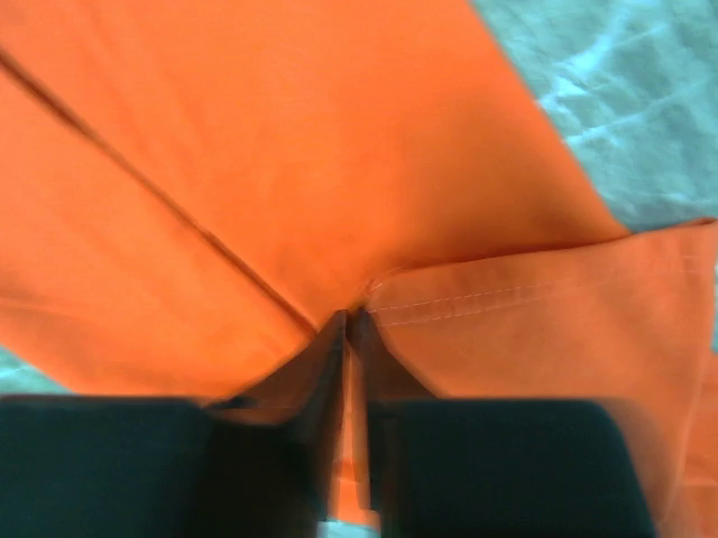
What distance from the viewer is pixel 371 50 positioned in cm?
13.5

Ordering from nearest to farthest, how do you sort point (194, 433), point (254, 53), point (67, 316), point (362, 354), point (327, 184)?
point (194, 433), point (362, 354), point (254, 53), point (327, 184), point (67, 316)

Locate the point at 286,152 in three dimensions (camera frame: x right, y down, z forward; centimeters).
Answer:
(-2.7, -3.8, 14.9)

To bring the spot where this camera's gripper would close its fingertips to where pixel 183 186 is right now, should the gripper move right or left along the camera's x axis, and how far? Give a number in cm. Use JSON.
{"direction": "left", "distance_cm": 5.9}

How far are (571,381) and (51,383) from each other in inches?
9.47

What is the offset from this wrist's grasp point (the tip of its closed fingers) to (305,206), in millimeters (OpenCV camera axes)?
(-17, -40, 9)

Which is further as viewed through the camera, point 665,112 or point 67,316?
point 67,316

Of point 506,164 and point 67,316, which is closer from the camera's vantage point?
point 506,164

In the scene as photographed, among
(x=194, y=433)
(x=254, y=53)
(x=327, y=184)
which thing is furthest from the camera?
(x=327, y=184)

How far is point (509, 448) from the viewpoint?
3.2cm

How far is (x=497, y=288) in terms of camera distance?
0.564ft

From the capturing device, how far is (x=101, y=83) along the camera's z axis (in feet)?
0.451

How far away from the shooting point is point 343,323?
0.431 feet

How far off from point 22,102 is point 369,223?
0.393ft

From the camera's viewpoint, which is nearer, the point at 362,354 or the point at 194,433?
the point at 194,433

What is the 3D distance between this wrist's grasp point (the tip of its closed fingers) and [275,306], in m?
0.042

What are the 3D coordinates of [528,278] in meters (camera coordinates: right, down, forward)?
(0.063, 0.005, 0.171)

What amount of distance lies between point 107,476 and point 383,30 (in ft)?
0.443

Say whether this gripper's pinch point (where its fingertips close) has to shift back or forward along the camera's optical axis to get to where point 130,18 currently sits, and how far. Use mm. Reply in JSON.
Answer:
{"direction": "back", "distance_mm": 20}

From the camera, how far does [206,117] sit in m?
0.143

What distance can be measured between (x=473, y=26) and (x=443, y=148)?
0.037m

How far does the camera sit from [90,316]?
182mm

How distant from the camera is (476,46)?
13.5cm

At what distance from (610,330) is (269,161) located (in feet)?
0.494

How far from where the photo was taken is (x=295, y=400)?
0.248ft

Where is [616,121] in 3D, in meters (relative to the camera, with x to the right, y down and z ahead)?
(0.086, -0.050, 0.151)

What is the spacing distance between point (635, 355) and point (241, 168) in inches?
6.94
